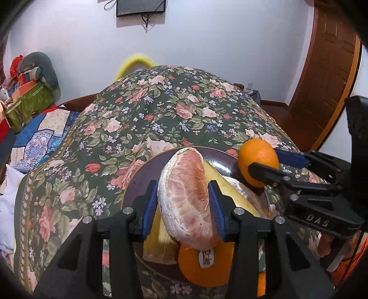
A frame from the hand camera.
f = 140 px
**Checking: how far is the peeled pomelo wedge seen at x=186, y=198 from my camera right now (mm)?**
The peeled pomelo wedge seen at x=186, y=198 sits about 99 mm away.

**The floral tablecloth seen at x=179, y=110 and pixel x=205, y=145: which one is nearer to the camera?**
Looks like pixel x=205, y=145.

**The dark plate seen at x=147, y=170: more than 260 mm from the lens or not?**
no

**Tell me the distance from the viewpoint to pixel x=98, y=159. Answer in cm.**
Somewhere near 22.6 cm.

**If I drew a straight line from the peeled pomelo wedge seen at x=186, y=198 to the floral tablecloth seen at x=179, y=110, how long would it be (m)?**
About 0.274 m apart.

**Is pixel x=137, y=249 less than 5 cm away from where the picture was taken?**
no

